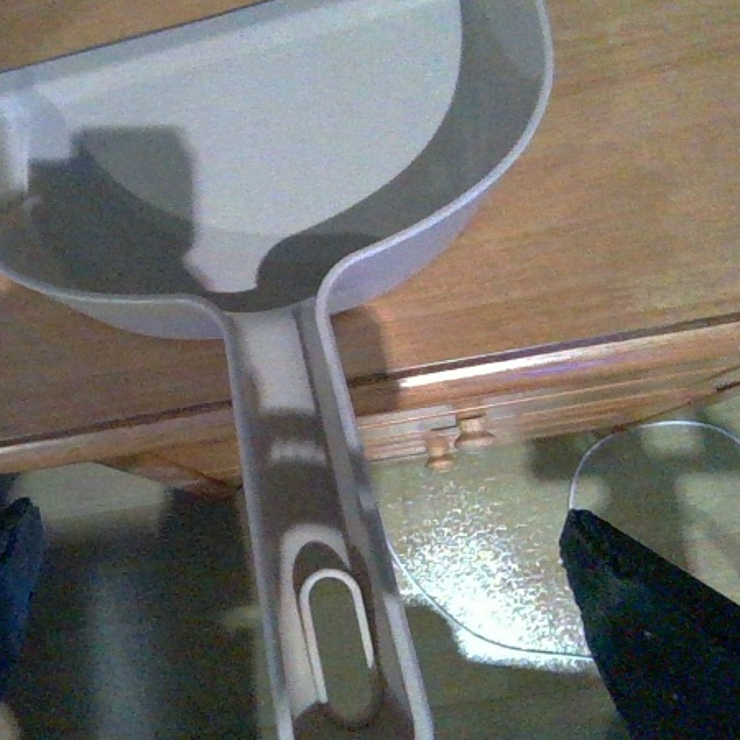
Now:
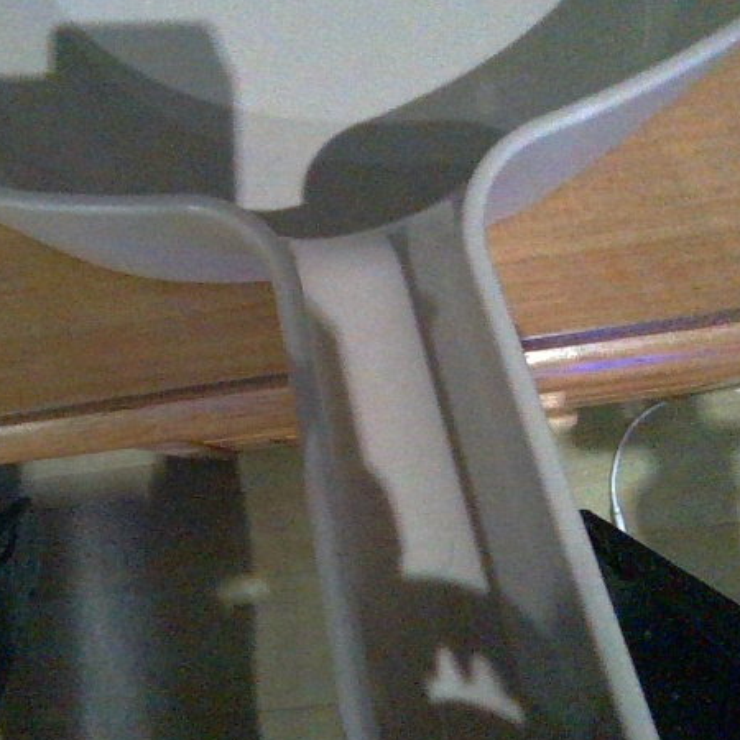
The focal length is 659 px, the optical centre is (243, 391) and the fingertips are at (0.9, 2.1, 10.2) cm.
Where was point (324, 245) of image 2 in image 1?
[254, 317]
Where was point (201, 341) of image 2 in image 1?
[191, 377]
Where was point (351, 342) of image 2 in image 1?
[267, 381]
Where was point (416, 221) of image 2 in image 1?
[306, 303]
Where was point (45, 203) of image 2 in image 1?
[91, 297]
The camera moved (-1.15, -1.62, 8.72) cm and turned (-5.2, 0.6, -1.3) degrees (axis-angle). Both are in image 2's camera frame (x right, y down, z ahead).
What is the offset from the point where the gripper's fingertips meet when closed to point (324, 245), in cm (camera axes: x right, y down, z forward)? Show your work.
Match in image 1: (254, 317)
Lens distortion: small
Without the rotation = (254, 317) rotated by (5.2, -0.6, 1.3) degrees = (250, 256)
Shift in x = 250 - 324 = -74 px
Pixels from centre = 250 - 243 = 7 px
Depth = (focal length * move right - pixels from centre * move ahead) / shift = (659 * (-1.15) - 7 * 8.72) / (-74) = (-757.85 - 61.04) / (-74) = -818.89 / (-74) = 11.1 cm
Right of the camera = (x - centre x) * depth / focal length = (324 - 243) * 11.1 / 659 = 1.4 cm
Down from the camera = (y - centre y) * depth / focal length = (245 - 391) * 11.1 / 659 = -2.5 cm
Offset = (right, down, depth) - fingertips = (1.4, -2.5, 11.1) - (0.9, 2.1, 10.2) = (0.5, -4.6, 0.9) cm
Between the fingers? no
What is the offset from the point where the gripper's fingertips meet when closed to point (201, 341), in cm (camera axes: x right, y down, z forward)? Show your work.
Match in image 1: (191, 377)
Lens distortion: small
Without the rotation = (191, 377) rotated by (5.2, -0.6, 1.3) degrees = (185, 316)
Shift in y = 316 - 341 = -25 px
Pixels from centre = 316 - 391 = -75 px
Depth = (focal length * move down - pixels from centre * move ahead) / shift = (659 * (-1.62) - (-75) * 8.72) / (-25) = (-1067.58 - (-654)) / (-25) = -413.58 / (-25) = 16.5 cm
Right of the camera = (x - centre x) * depth / focal length = (201 - 243) * 16.5 / 659 = -1.1 cm
Down from the camera = (y - centre y) * depth / focal length = (341 - 391) * 16.5 / 659 = -1.3 cm
Offset = (right, down, depth) - fingertips = (-1.1, -1.3, 16.5) - (0.9, 2.1, 10.2) = (-2.0, -3.4, 6.3) cm
Between the fingers? no
